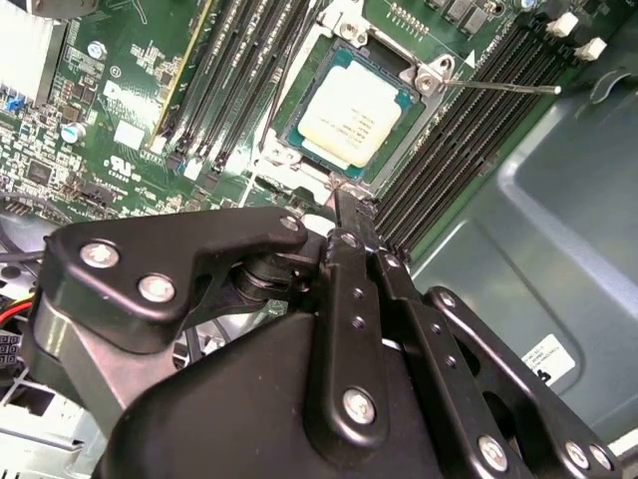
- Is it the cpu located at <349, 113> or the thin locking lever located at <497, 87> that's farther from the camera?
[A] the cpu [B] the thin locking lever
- A
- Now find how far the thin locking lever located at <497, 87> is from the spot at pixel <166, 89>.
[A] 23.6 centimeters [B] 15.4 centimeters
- B
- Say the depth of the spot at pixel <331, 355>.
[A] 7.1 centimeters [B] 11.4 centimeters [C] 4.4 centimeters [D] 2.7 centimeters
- A
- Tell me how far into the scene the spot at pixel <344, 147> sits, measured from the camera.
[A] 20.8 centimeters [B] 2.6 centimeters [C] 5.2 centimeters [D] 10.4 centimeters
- A
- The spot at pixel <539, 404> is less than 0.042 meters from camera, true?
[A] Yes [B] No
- B
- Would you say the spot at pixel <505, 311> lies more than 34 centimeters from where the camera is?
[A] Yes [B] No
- B
